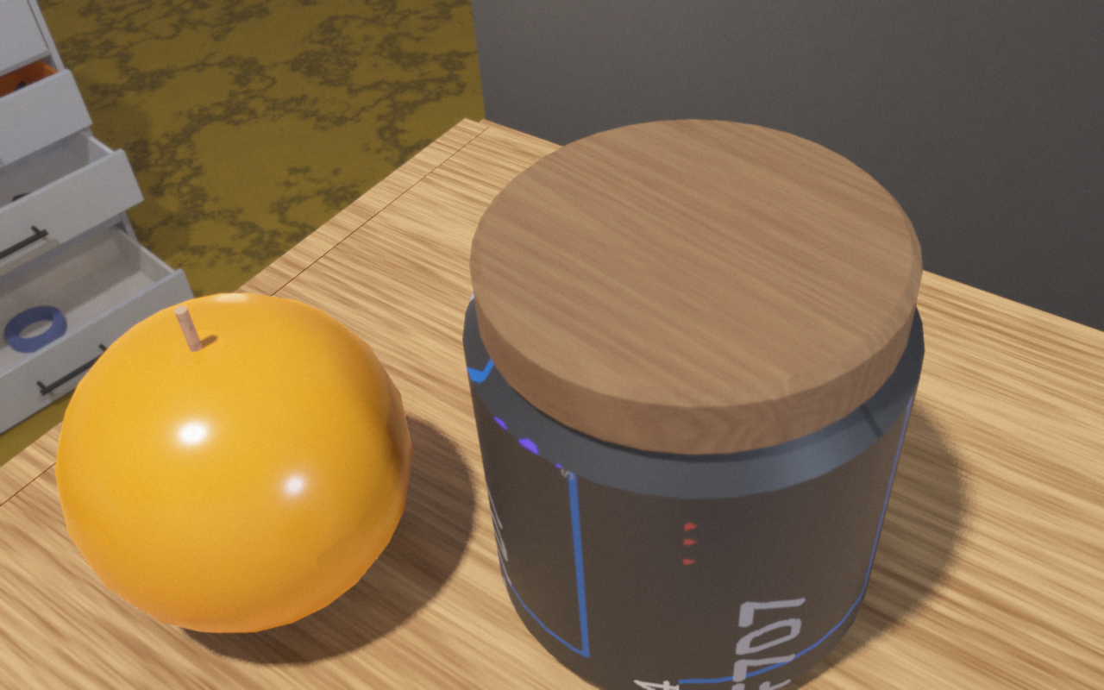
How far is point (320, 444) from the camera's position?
0.208 metres

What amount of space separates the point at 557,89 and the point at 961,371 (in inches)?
38.26

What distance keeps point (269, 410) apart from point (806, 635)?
4.50 inches

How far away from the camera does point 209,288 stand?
7.152 ft

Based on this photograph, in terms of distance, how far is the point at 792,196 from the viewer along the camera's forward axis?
0.194 m

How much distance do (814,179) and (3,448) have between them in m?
1.994

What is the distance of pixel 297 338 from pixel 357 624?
7.1 centimetres

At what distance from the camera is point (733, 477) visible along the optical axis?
17.1 centimetres

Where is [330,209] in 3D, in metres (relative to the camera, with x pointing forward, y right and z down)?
(2.353, -0.489, -0.300)

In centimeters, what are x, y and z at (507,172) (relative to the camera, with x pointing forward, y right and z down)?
(37.1, -1.5, -6.0)

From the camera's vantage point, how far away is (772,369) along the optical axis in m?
0.163

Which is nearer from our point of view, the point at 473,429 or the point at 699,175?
the point at 699,175

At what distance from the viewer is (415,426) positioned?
287 millimetres

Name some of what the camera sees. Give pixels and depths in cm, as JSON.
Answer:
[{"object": "jar", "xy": [692, 398], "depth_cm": 16.1}]

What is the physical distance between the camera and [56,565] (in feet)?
0.858

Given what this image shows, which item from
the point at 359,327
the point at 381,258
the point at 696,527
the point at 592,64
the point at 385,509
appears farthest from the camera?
the point at 592,64

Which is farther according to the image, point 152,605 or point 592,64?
point 592,64

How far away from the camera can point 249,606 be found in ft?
0.696
